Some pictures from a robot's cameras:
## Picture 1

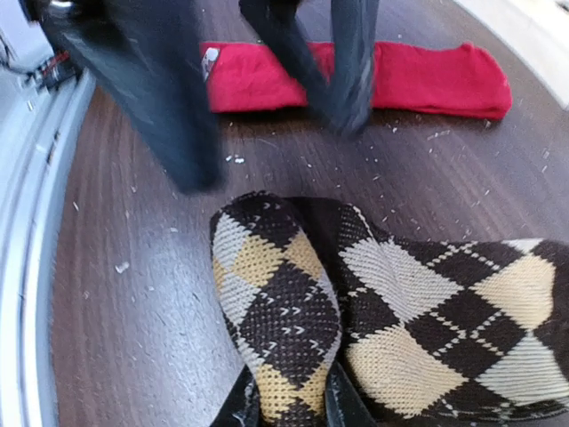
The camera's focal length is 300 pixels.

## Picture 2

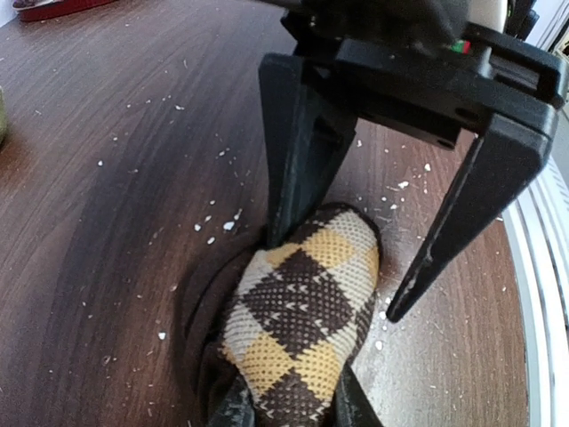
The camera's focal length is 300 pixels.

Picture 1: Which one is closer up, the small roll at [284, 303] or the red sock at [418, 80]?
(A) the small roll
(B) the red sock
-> (A)
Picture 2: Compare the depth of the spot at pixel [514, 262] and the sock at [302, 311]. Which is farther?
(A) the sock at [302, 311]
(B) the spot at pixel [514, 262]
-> (B)
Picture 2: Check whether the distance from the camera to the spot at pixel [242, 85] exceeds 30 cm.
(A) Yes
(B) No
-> (B)
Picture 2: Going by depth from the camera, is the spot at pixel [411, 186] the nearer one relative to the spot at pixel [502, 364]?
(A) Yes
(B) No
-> (B)
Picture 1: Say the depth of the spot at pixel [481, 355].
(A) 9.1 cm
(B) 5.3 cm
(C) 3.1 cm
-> (A)
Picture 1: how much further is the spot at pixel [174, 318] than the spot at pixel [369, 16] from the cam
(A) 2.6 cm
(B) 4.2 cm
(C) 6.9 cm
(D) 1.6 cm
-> (B)
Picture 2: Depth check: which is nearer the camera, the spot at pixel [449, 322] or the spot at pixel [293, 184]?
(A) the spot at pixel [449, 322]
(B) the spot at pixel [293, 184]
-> (B)
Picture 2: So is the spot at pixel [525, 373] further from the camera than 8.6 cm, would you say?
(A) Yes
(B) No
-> (A)
